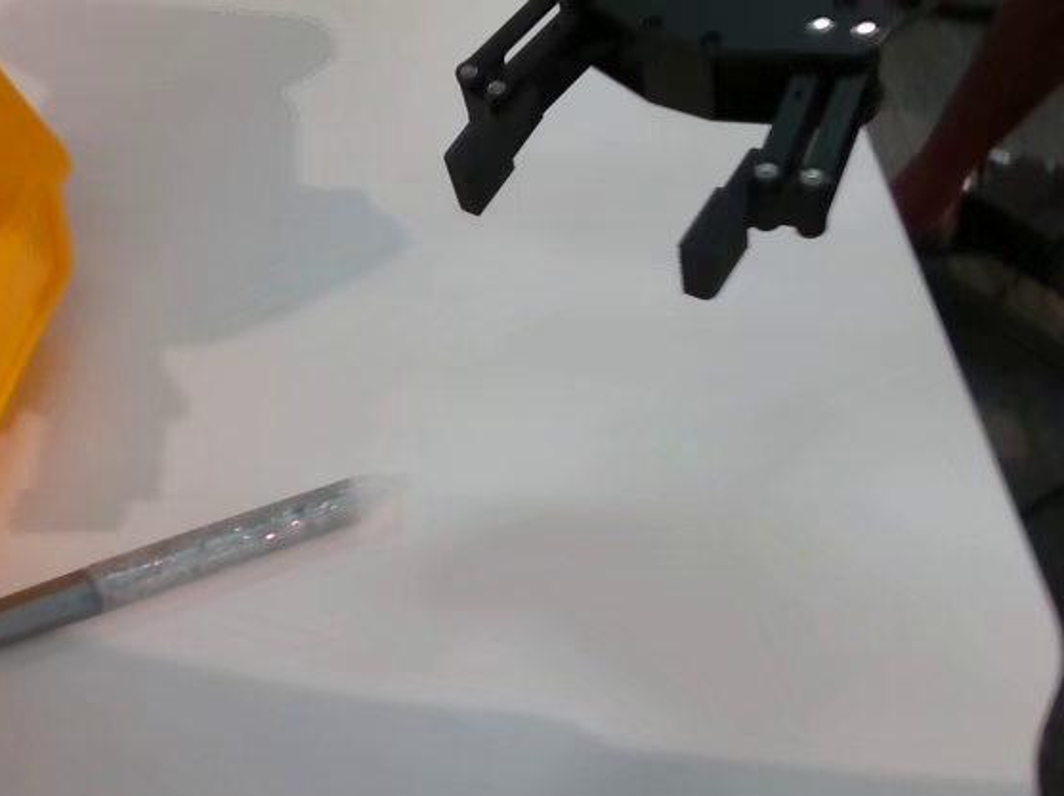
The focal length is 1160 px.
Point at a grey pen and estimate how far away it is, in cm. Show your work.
Pixel: (149, 571)
Opposite edges: (169, 539), (184, 582)
Apparent size = √((184 − 169)² + (582 − 539)²) = 46 px
Physical size ≈ 1.3 cm
Distance = focal length × physical size / apparent size = 1160 × 1.3 / 46 = 32.8 cm
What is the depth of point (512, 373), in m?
0.401
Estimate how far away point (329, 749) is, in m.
0.306
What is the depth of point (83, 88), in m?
0.497
